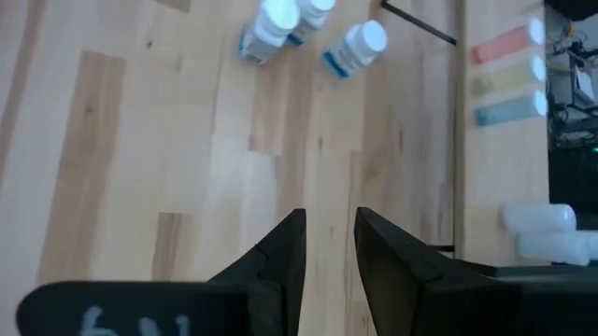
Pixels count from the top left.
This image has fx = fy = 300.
How far should the jaws open to grab the white bottle at 351,54?

About 4.8 cm, judging by the image.

What length does the white bottle at 351,54 have?

Approximately 8.8 cm.

If I'm looking through this camera, how far away is the round cap at 536,63?

31.7 cm from the camera.

